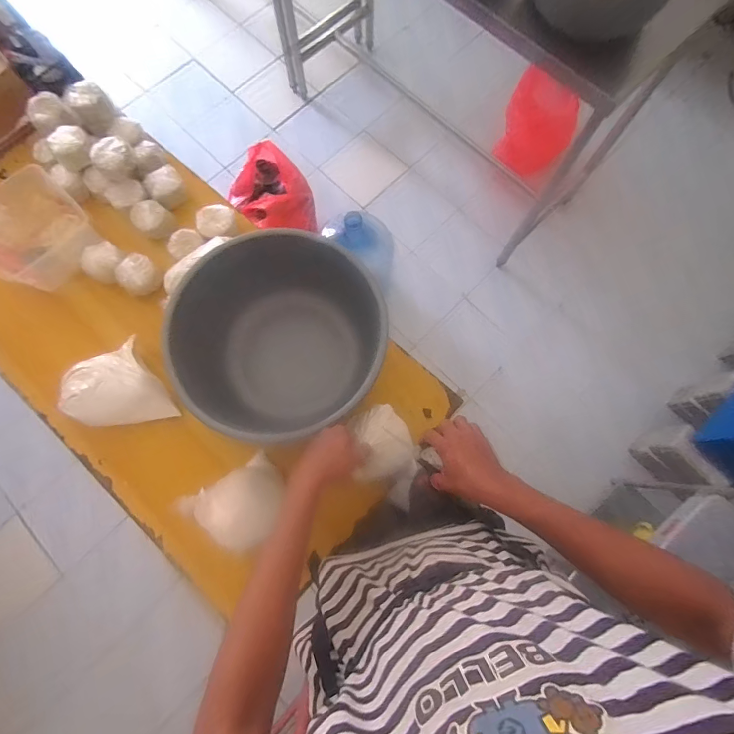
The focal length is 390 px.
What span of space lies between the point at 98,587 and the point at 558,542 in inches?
66.89

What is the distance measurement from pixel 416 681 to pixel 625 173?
2.02 m

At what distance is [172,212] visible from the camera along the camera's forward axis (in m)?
0.87

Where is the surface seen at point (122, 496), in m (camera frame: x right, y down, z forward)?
(-0.467, 0.248, 0.744)

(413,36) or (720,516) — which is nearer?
(720,516)

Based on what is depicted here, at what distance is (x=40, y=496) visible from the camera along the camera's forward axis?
1.52 metres

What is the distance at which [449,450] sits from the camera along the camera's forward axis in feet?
1.80

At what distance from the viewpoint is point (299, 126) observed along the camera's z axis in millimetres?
1873

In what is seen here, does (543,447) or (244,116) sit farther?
(244,116)

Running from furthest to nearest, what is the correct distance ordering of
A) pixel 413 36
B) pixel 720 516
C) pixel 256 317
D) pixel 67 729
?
pixel 413 36
pixel 67 729
pixel 720 516
pixel 256 317

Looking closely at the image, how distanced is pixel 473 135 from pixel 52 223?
1914 millimetres

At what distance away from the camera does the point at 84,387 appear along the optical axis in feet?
2.32

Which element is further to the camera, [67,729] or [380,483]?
[67,729]

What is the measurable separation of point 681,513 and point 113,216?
156.0 centimetres

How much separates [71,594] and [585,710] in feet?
6.15

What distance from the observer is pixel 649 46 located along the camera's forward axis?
109.8 cm

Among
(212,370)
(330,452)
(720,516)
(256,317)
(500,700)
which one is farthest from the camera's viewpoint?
(720,516)

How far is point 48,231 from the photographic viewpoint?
2.827 feet

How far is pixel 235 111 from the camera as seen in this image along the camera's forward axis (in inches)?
77.52

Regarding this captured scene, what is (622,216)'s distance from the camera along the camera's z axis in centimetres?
156.2

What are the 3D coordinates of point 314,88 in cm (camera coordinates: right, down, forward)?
(-25.5, -135.6, 187.9)

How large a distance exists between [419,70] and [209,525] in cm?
239.7

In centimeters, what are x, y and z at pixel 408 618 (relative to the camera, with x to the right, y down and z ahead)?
(4.0, 24.0, 37.0)
